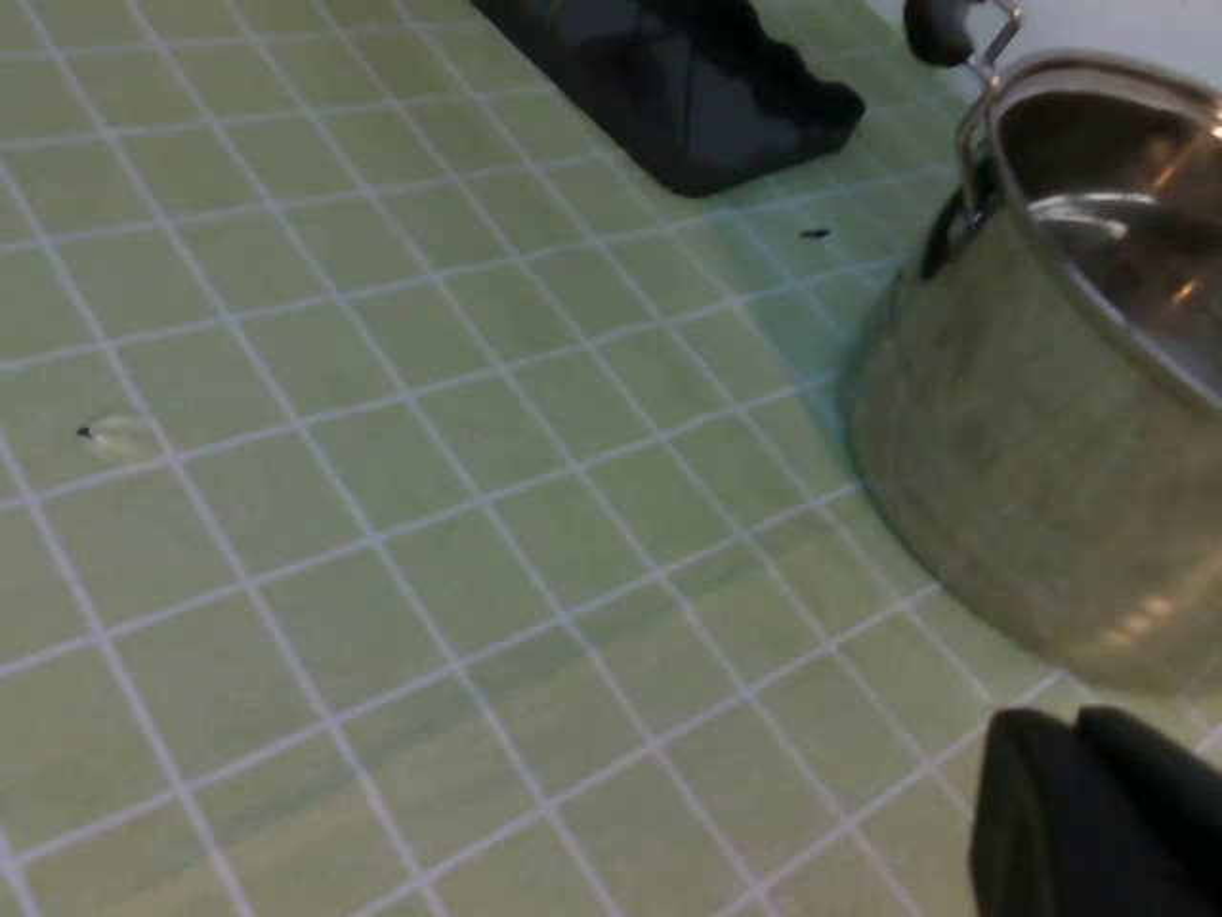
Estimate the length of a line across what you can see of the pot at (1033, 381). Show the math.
Actual size ≈ 20.6 cm
Edge pixels: (1032, 58), (1032, 646)
Size in pixels = 646 - 58 = 588 px
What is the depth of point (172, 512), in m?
0.325
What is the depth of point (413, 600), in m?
0.334
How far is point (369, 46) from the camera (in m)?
0.474
